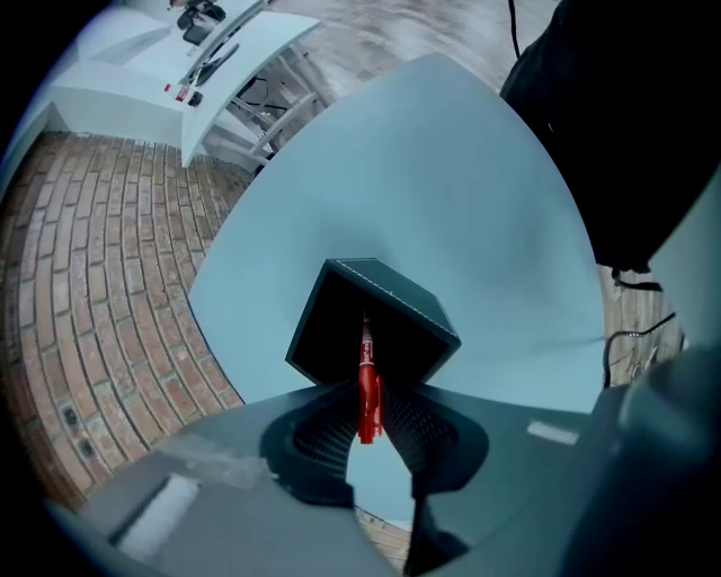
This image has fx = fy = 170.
The actual distance between the light blue table at (451, 169) and point (433, 140) is close to 3.8 cm.
Looking through the camera, the light blue table at (451, 169) is about 13.4 cm away.
Taking depth into account, point (256, 260) and point (404, 249) are 21.3 cm apart.
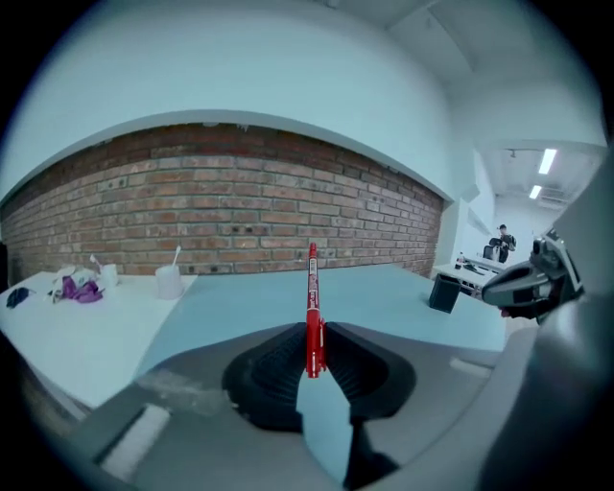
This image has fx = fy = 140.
The actual distance between point (263, 235) and point (266, 133) is close to 47.0 cm.
Looking through the camera, point (378, 200) is about 84.6 cm away.
Taking depth into account, point (178, 288) and point (250, 275) are 30.5 cm apart.
